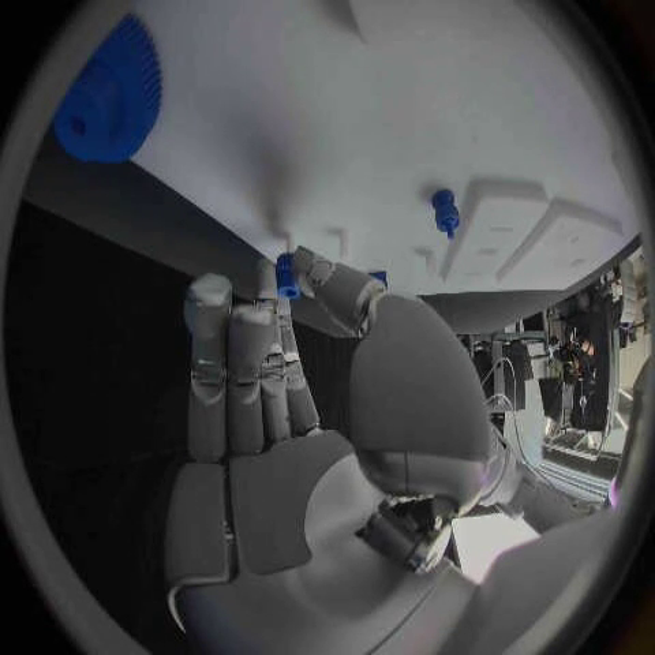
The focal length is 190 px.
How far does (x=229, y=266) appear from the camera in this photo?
19.3 centimetres

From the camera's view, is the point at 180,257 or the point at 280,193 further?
the point at 180,257

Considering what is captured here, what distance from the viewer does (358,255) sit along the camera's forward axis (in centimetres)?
15.7

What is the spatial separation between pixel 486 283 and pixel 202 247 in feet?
1.04

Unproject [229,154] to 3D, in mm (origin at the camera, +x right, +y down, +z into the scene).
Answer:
(-45, -67, 68)

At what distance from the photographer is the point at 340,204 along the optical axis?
0.334ft

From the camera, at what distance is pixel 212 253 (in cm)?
16.2

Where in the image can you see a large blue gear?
[108, 93]

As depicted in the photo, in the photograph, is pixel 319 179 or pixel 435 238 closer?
pixel 319 179

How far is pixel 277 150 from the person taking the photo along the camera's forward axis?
69 millimetres

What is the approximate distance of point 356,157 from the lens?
7.2cm

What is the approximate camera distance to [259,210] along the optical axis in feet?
0.35

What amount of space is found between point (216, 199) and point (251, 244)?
5.1 cm

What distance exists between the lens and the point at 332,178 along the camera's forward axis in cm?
8.4

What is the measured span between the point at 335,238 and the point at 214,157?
0.306ft

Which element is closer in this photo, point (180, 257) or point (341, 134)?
point (341, 134)

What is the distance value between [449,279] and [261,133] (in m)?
0.21

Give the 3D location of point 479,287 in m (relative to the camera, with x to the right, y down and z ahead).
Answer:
(0.199, -0.040, 0.180)
